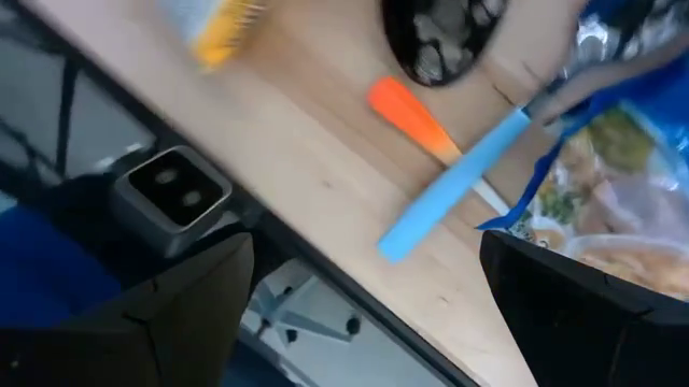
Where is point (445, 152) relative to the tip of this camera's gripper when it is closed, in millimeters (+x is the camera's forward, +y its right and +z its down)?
(48, 35, -36)

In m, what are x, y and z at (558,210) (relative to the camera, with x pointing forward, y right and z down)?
(0.113, 0.070, 0.006)

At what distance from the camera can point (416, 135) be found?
15.8 centimetres

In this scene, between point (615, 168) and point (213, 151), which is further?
point (213, 151)

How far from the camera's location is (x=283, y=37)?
16.1 centimetres

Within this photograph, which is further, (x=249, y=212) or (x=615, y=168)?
(x=249, y=212)

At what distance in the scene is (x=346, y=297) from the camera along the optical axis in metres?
0.23

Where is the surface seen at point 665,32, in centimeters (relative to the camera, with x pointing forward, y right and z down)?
(11.1, 10.3, -5.0)

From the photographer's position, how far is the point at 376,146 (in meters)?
0.17

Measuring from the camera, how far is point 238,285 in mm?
94

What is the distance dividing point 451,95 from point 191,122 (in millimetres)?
148

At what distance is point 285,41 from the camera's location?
0.16m

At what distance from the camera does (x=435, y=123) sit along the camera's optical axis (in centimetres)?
15.2

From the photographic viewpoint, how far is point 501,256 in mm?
105

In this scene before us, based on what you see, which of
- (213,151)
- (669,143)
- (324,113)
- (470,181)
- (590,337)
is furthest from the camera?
(213,151)

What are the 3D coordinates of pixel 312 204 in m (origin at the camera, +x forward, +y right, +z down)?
(0.202, -0.017, 0.008)

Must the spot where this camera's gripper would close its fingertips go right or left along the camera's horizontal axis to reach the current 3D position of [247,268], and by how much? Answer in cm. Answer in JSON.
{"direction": "left", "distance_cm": 3.8}

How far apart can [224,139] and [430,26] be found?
12.9 centimetres

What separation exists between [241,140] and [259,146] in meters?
0.01

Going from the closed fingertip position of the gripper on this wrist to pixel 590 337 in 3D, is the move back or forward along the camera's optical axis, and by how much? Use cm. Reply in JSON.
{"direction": "back", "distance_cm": 3.8}

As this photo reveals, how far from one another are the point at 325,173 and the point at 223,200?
0.06 m

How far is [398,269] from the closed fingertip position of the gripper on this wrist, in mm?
97

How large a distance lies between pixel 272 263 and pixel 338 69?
141 mm

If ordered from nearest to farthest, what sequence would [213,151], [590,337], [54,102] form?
1. [590,337]
2. [213,151]
3. [54,102]

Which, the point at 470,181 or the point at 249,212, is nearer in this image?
the point at 470,181

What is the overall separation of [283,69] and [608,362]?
0.16 metres

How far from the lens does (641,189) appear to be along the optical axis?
101 millimetres
